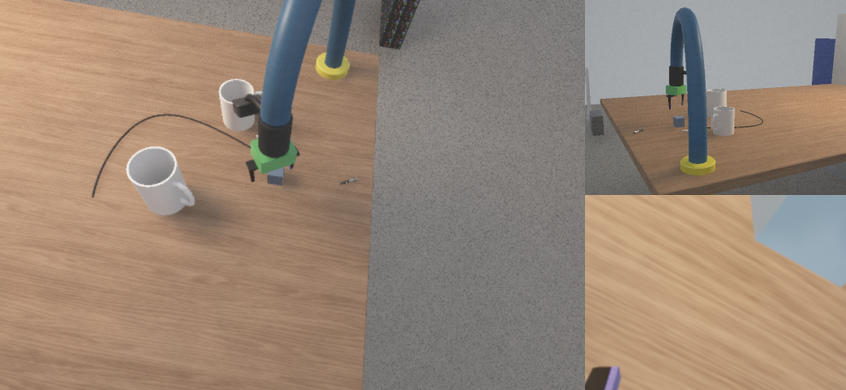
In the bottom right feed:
Q1. Please estimate how far the block at (827, 201) lies ahead of the gripper tips along its pointing axis. In m, please.
A1. 0.030

Q2. Is the block at (827, 201) on the gripper's right or left side?
A2. right

